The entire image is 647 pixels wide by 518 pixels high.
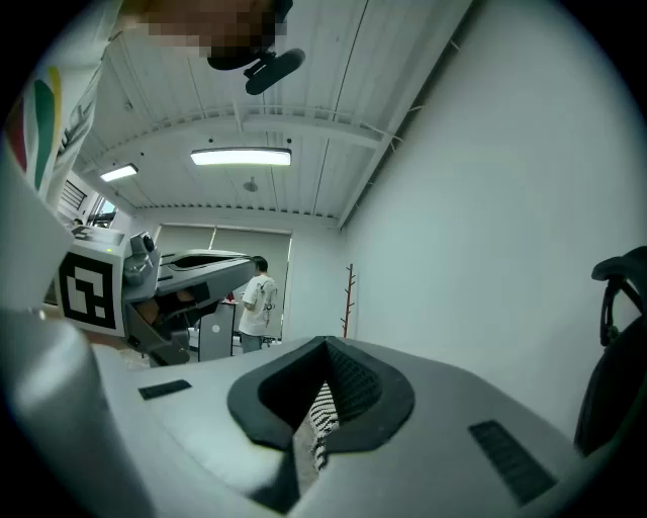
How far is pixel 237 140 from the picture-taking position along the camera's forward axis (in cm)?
146.2

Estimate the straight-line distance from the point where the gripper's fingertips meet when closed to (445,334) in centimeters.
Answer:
100.7

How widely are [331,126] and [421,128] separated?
2.829 feet

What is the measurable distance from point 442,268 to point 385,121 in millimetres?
1525

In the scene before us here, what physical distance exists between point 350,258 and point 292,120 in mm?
2108

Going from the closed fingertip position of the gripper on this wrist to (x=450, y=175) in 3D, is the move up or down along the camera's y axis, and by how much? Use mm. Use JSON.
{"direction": "up", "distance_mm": 591}

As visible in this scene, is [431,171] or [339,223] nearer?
[431,171]

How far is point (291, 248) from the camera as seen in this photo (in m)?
2.90

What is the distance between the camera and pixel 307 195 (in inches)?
100.62

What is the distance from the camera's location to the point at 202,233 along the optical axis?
2.74m

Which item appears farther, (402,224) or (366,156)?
(366,156)

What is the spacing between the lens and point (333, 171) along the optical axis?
79.63 inches

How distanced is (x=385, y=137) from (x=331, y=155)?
0.74 metres

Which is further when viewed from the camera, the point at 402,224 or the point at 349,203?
the point at 349,203

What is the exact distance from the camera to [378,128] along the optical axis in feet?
4.32

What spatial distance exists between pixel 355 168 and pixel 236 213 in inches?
98.47

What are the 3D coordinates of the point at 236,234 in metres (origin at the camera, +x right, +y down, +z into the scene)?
(-1.883, -0.506, 2.873)

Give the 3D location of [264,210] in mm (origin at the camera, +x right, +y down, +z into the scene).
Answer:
(-1308, -997, 2984)

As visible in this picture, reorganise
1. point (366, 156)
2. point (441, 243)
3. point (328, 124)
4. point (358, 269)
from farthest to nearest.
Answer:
point (358, 269), point (366, 156), point (328, 124), point (441, 243)

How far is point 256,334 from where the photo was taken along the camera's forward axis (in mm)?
1428

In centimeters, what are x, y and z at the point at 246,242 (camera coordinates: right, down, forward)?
(-163.3, -33.0, 286.7)

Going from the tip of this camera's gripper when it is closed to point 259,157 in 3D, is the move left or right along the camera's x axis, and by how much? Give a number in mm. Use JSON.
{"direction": "left", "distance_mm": 718}

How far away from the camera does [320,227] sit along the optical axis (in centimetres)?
312.9

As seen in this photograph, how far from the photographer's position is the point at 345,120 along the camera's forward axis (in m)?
1.30

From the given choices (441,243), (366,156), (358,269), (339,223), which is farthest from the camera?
(339,223)

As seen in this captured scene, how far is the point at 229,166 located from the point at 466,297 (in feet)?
9.71

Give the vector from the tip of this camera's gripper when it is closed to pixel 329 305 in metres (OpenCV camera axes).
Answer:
(0.043, 0.778, 2.562)
